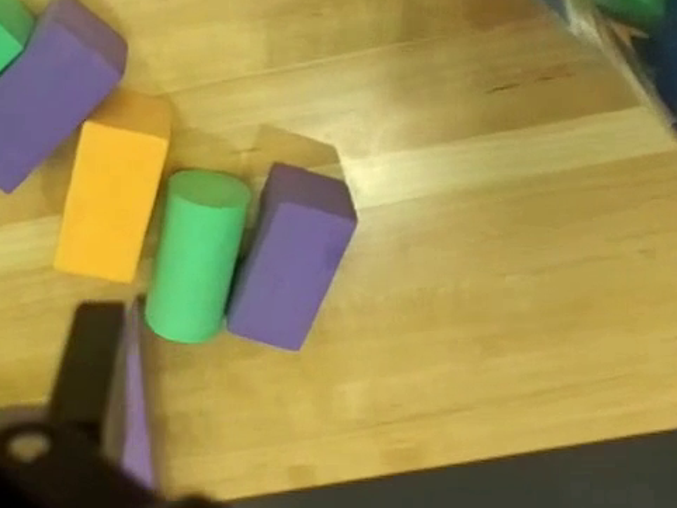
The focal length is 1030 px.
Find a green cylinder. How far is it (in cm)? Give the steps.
Position in the image: (195, 257)
Opposite edges: (181, 342), (213, 170)
Apparent span = sqrt((213 - 181)^2 + (342 - 170)^2) = 175 px
Actual span: about 8.1 cm
Distance from the camera = focal length * actual span / apparent span = 1030 * 8.1 / 175 = 47.7 cm
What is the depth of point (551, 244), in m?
0.503
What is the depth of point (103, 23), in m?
0.443
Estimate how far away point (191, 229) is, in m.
0.450
